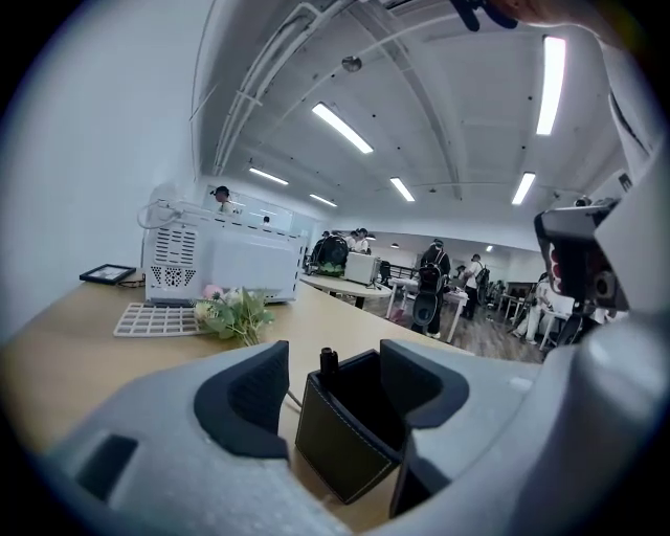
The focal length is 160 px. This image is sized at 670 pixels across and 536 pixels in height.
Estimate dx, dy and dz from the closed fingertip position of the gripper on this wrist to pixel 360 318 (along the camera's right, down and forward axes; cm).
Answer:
(8.6, 15.1, 46.7)

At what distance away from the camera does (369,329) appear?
49.4 centimetres

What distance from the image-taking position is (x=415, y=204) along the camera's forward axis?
511.5 cm

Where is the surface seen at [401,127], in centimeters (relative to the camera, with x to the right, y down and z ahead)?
(131.0, -275.4, 241.7)

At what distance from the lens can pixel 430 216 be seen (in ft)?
15.591

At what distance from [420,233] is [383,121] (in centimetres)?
366.5

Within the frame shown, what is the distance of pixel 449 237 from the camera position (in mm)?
4395

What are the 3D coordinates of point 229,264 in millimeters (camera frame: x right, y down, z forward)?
(-283, -2, 376)

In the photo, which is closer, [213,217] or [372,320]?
[213,217]

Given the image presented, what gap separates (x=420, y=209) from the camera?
195.07 inches

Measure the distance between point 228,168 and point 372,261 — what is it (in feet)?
18.536

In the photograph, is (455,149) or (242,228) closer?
(242,228)

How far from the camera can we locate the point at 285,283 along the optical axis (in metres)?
0.521

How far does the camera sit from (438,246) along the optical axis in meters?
2.296

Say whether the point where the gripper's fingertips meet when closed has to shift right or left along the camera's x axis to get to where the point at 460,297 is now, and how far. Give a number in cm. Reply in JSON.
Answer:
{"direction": "right", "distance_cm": 203.5}

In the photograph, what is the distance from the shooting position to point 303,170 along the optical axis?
17.157 feet

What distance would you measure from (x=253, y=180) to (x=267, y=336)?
19.592 feet

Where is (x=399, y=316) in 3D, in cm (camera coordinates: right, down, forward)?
(123.4, 100.6, 286.2)

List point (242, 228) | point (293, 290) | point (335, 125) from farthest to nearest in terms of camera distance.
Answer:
point (335, 125) → point (293, 290) → point (242, 228)

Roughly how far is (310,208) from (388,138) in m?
3.919

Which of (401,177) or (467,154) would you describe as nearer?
(467,154)

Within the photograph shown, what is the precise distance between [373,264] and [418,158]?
3.632 m

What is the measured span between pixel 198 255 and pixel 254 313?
0.744ft

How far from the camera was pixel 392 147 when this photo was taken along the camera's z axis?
10.210 ft

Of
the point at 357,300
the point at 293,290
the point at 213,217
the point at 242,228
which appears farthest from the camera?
the point at 357,300

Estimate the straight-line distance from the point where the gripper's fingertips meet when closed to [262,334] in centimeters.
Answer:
29.9

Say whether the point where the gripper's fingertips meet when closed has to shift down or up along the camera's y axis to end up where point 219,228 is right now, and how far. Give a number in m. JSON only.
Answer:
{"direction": "up", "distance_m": 0.148}
